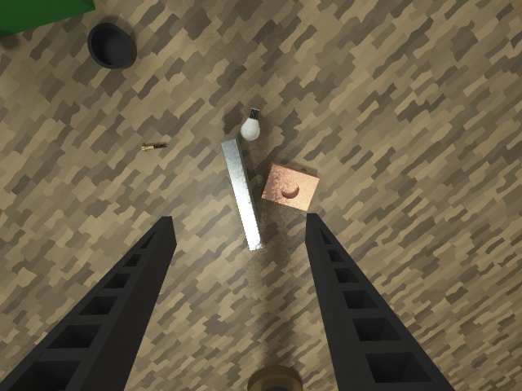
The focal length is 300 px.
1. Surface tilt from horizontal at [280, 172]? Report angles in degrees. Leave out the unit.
0
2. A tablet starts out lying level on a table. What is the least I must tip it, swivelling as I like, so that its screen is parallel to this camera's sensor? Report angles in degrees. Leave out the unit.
18
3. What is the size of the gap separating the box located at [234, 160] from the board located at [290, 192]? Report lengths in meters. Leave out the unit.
0.01
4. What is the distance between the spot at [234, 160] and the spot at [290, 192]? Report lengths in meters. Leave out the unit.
0.11
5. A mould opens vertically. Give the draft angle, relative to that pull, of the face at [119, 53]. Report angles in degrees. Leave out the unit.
90
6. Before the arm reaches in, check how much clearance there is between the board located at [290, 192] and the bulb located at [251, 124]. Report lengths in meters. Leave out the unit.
0.04
